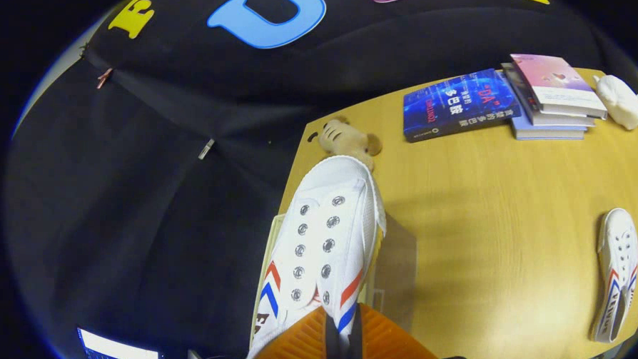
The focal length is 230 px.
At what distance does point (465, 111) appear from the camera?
39.2cm

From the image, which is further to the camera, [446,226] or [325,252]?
[446,226]

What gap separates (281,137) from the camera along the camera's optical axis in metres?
1.06

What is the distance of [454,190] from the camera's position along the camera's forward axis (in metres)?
0.38

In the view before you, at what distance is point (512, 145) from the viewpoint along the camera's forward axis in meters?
0.34

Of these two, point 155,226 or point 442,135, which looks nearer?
point 442,135

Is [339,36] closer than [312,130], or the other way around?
[339,36]

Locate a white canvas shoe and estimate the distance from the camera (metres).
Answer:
(320, 246), 0.144 metres

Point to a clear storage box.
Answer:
[394,268]

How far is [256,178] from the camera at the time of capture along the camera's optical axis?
1050 mm

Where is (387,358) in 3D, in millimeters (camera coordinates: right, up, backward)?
(26, -82, -65)

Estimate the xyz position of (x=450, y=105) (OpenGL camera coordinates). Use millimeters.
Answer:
(276, 196, -432)

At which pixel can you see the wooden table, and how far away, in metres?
[504,232], 0.273 metres

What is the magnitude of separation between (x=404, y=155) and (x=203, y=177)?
2.593 ft

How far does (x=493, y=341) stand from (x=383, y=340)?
0.29 metres

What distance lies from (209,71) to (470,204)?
3.226ft

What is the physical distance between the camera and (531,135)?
0.31 meters

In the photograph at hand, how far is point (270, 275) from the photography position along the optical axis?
151 millimetres

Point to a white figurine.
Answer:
[621,100]

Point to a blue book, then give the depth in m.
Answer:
(459,103), 0.414 m

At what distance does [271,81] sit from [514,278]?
94.1 centimetres

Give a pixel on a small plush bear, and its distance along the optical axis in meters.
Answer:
[350, 139], 0.569 meters

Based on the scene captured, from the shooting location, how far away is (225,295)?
2.556ft
